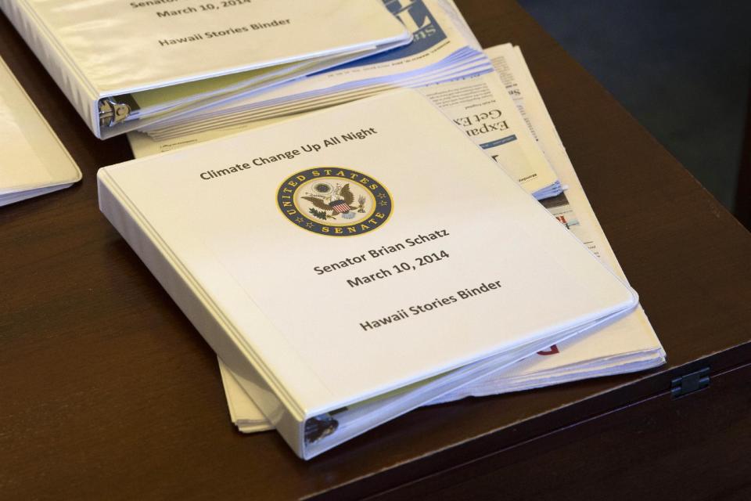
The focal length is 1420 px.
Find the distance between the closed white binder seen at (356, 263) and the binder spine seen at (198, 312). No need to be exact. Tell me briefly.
~124 mm
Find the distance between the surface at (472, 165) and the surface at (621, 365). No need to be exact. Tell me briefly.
~221 mm
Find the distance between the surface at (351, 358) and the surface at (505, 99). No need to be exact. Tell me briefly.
~397 mm
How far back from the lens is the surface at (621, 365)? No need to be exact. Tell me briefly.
1063 mm from the camera.
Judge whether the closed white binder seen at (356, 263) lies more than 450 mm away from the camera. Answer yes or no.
yes
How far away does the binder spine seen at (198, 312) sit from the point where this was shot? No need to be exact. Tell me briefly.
Depth: 1054 mm.
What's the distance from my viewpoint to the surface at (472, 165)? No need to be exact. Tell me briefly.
Close to 1179 mm.
